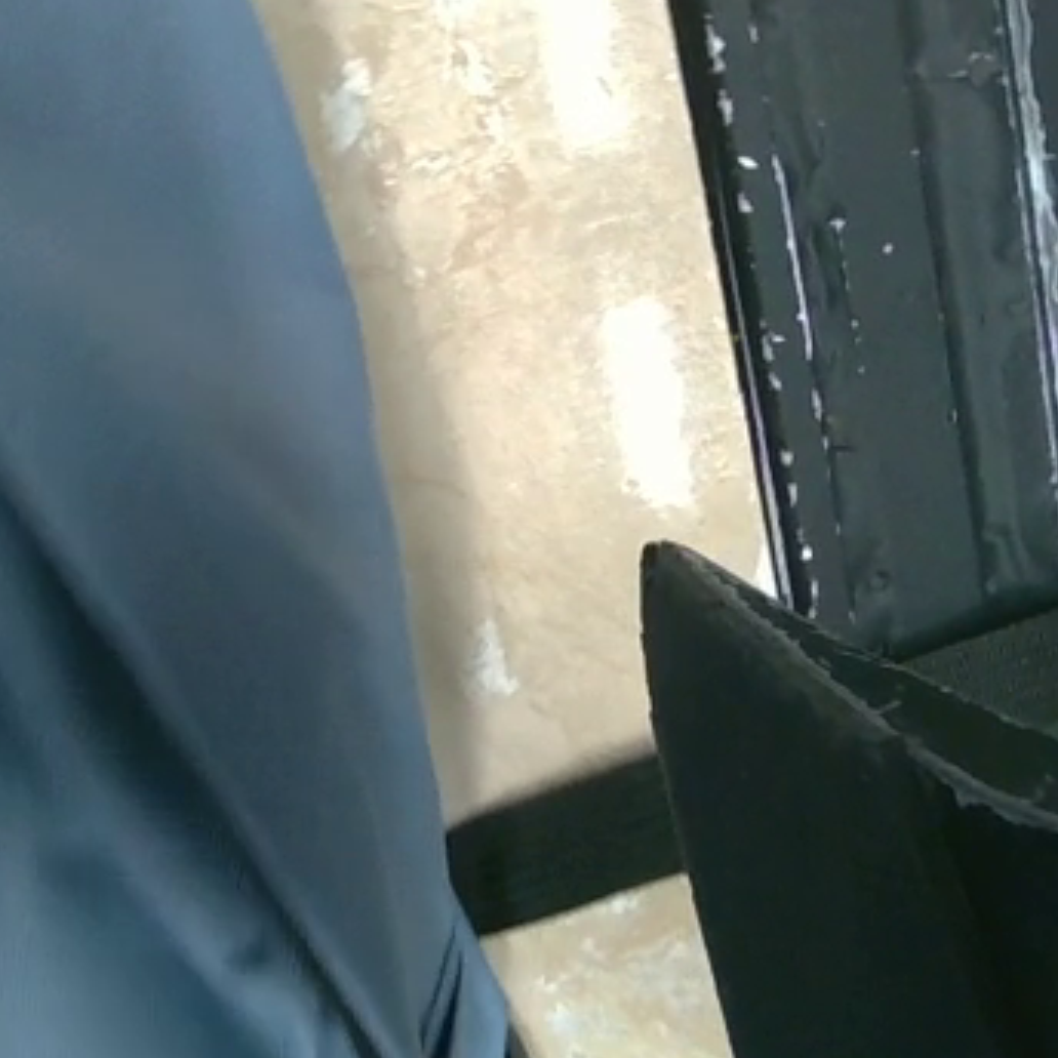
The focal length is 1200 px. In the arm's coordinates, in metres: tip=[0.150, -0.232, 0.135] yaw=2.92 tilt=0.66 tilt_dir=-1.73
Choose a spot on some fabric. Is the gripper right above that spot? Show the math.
Fabric: at (164, 875)
Going straight down, the gripper lands at: (338, 379)
Error right in the image ~ -0.016 m
Error up in the image ~ -0.042 m
Image right, in the arm's axes = (cos(yaw), sin(yaw)) = (cos(2.92), sin(2.92)) = (-0.976, 0.220)
Image up, in the arm's axes = (-sin(yaw), cos(yaw)) = (-0.220, -0.976)
Move = error right * image right + error up * image up = -0.016 * (-0.976, 0.220) + (-0.042) * (-0.220, -0.976) = (0.025, 0.037) m
Target = tip + move = (0.150, -0.232) + (0.025, 0.037) = (0.175, -0.195) m
Length of the move = sqrt(0.025**2 + 0.037**2) = 0.045 m
Lined up (within 0.02 m)? 0.045 >= 0.02, so no
